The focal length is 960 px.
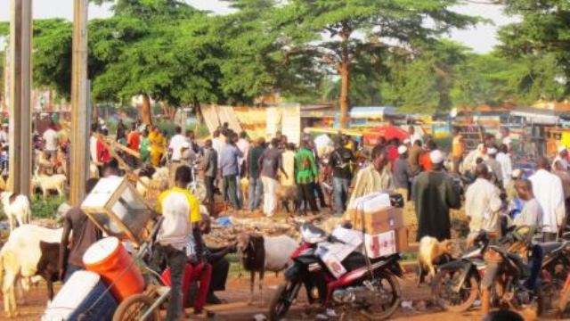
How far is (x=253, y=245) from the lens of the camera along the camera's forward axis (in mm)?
10742

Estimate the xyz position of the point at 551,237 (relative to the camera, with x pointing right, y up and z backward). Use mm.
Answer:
(3339, -964, -11992)

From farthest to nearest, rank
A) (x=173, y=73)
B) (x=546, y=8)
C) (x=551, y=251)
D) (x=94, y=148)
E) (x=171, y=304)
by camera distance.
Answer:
(x=173, y=73), (x=546, y=8), (x=94, y=148), (x=551, y=251), (x=171, y=304)

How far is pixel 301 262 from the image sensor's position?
985cm

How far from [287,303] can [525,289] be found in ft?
8.69

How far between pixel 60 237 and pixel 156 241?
81.6 inches

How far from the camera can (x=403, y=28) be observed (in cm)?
3800

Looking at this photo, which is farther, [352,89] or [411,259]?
[352,89]

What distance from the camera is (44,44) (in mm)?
39000

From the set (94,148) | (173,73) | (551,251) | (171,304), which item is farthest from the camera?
(173,73)

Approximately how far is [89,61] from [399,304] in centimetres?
3184

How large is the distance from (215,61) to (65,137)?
43.6 feet

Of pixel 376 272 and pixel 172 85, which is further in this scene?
pixel 172 85

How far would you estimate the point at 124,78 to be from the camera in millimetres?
38781

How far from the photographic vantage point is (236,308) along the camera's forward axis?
10891mm

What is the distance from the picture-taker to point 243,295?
11.9m

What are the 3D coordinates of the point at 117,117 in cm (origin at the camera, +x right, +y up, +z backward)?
(-1085, 279, -6191)

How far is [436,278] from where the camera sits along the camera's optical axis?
10961 mm

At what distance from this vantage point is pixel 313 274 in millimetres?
10078

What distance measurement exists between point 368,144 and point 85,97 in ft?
57.1

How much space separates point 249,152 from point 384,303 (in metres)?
10.4

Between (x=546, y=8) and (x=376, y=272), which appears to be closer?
(x=376, y=272)

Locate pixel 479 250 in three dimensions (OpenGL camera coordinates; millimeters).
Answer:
(2172, -999, -10695)
